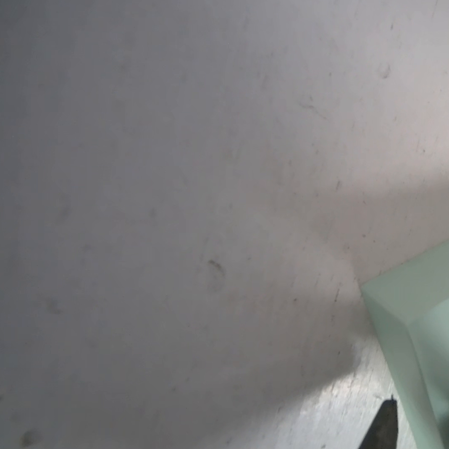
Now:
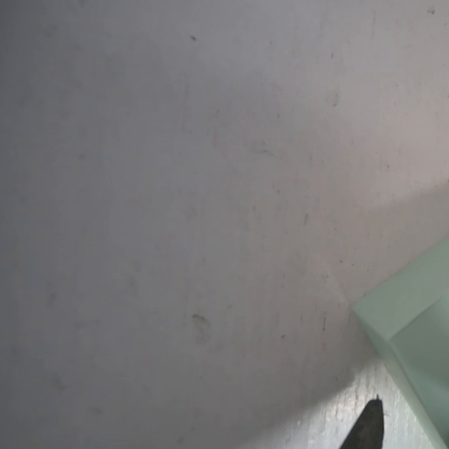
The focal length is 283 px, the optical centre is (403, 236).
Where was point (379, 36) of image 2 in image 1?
[438, 19]
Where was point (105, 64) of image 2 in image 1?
out of view
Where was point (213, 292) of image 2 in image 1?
[235, 241]
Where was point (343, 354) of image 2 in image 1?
[349, 330]
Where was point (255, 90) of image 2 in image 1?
[311, 41]
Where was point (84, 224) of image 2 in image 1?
[114, 139]
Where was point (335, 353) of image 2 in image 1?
[342, 327]
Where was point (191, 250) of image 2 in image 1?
[219, 191]
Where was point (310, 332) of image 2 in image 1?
[322, 301]
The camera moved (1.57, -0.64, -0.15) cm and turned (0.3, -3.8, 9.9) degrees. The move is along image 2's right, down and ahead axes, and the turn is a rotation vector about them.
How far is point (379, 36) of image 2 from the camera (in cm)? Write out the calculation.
In image 1: (438, 19)
Lens distortion: small, but non-square pixels can throw off triangulation
Depth by eye ≈ 10.7 cm
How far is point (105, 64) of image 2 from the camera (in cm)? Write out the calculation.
In image 1: out of view, so can't triangulate
Depth by eye ≈ 7.2 cm
